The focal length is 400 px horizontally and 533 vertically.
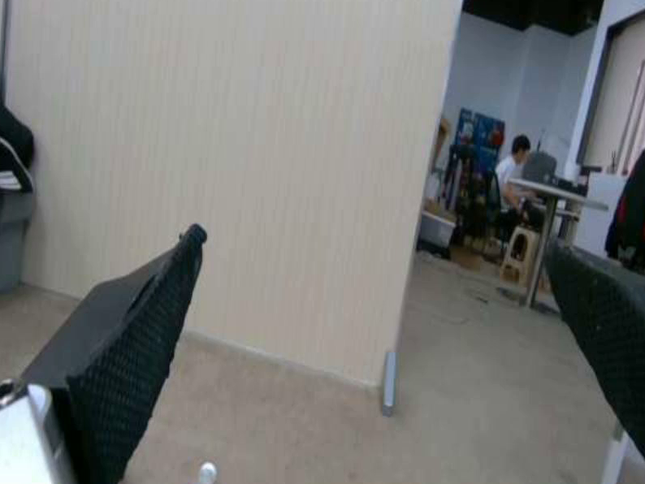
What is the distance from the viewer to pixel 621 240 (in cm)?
285.5

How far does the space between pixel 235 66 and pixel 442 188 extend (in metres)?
4.502

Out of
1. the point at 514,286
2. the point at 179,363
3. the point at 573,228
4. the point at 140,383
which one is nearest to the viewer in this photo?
the point at 140,383

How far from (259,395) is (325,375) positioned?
0.848ft

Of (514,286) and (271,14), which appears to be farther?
(514,286)

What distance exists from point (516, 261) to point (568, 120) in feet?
9.290

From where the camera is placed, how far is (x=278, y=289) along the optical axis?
4.195ft

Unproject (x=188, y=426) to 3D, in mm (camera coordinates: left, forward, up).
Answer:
(306, 920, -320)

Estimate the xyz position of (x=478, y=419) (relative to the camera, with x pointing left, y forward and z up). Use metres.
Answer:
(-0.517, 1.281, -0.444)

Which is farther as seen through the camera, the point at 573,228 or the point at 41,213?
the point at 573,228

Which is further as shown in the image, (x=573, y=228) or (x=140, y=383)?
(x=573, y=228)

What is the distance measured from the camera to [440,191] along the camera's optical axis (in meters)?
5.304

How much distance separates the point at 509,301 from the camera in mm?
3057

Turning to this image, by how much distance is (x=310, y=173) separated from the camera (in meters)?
1.242

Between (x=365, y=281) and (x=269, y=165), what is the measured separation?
40.6 centimetres

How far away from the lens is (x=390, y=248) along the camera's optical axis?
1250mm

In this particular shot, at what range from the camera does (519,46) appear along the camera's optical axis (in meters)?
6.358

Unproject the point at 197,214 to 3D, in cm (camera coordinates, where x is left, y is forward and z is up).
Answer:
(38.9, 127.1, 6.1)

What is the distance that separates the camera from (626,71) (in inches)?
173.97

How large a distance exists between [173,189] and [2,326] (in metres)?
0.515

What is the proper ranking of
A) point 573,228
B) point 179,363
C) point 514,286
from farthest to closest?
point 573,228 → point 514,286 → point 179,363

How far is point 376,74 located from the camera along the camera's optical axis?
3.952 ft

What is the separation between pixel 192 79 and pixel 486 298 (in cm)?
248.2
